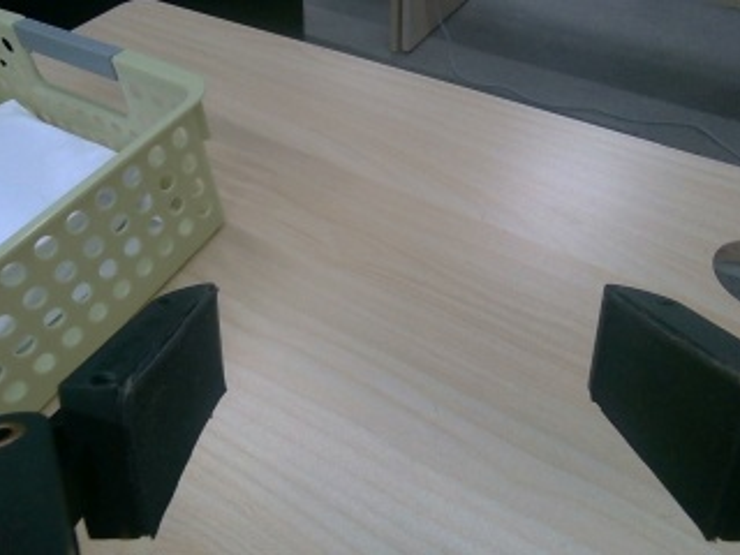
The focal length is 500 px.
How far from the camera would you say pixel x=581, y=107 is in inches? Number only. 58.4
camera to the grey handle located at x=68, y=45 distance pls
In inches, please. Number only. 10.1
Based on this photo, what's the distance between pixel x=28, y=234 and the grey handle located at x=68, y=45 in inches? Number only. 5.4
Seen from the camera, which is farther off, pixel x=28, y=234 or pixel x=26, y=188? pixel x=26, y=188
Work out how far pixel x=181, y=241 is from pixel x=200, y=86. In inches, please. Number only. 3.1
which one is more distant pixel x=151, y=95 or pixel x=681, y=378 pixel x=151, y=95
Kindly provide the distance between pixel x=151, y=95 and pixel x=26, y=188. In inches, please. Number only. 3.7
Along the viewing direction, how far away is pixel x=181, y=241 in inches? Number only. 10.2
